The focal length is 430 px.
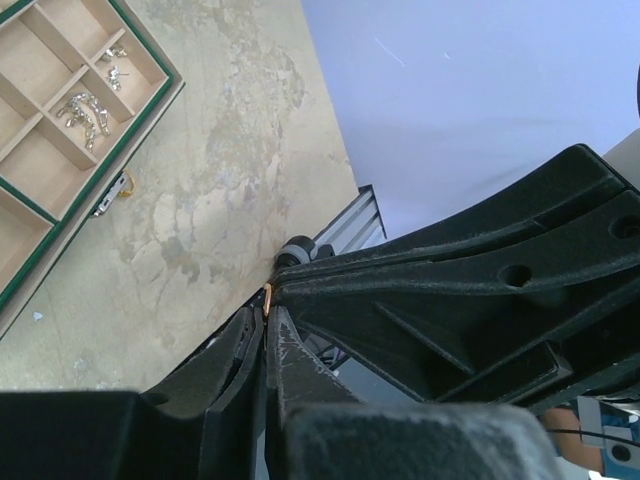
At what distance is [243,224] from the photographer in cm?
44.7

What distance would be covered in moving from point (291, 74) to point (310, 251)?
0.249m

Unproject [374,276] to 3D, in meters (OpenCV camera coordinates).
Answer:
(0.018, 0.012, 0.146)

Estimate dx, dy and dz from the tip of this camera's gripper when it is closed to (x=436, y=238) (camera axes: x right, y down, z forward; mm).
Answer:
(60, -27, 8)

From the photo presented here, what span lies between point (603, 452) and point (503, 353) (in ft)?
2.281

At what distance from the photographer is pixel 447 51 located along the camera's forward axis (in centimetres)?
59.7

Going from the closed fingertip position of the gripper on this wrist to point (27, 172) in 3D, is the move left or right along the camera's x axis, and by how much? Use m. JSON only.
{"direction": "left", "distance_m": 0.142}

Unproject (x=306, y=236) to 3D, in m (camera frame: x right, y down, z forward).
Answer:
(-0.017, -0.004, 0.502)

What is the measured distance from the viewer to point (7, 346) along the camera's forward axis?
24.1 cm

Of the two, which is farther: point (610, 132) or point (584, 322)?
point (610, 132)

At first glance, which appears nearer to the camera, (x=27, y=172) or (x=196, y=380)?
(x=196, y=380)

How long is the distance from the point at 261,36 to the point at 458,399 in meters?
0.493

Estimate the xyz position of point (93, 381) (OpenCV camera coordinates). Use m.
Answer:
(-0.158, 0.098, 0.285)

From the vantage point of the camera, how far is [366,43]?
0.633 meters

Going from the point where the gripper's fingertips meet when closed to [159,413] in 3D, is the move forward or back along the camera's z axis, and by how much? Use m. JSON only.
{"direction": "back", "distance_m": 0.108}

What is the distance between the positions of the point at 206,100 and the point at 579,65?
45.3 cm

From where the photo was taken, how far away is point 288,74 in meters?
0.567

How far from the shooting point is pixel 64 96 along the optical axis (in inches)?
9.72

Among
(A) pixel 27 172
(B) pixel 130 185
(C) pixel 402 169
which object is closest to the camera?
(A) pixel 27 172

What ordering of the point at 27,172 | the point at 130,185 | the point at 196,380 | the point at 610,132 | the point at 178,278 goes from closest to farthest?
the point at 196,380, the point at 27,172, the point at 130,185, the point at 178,278, the point at 610,132

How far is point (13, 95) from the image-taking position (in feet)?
0.711

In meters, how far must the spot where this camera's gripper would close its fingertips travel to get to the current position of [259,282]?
0.317

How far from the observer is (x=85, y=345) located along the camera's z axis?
0.927 ft

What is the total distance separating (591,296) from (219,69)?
0.413 metres

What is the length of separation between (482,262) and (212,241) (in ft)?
0.992

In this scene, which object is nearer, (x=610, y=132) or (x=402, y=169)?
(x=610, y=132)

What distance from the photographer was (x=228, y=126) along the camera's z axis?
44.6 centimetres
